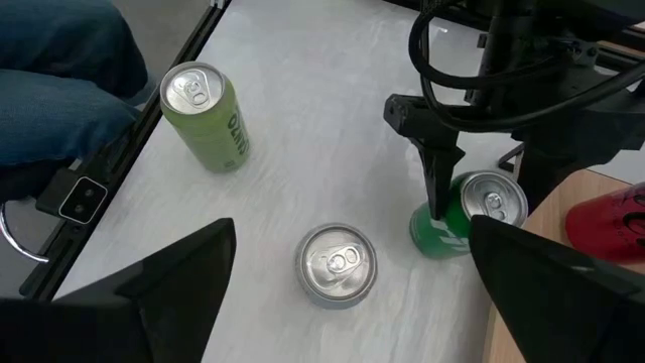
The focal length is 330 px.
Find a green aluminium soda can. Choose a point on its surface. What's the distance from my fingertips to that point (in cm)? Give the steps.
Where the fingertips would meet: pixel (352, 238), depth ≈ 10.9 cm
Green aluminium soda can: pixel (200, 107), depth ≈ 27.6 cm
Ahead = object depth − fingertip depth = 27.6 − 10.9 = 16.7 cm
Right of the fingertips ≈ -11.3 cm
Down from the fingertips ≈ -8.2 cm
Total distance = √(ahead² + right² + down²) = √(16.7² + (-11.3)² + (-8.2)²) = 21.8 cm
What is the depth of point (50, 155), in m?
0.404
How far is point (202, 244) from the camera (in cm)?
8.4
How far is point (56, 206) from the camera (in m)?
0.312
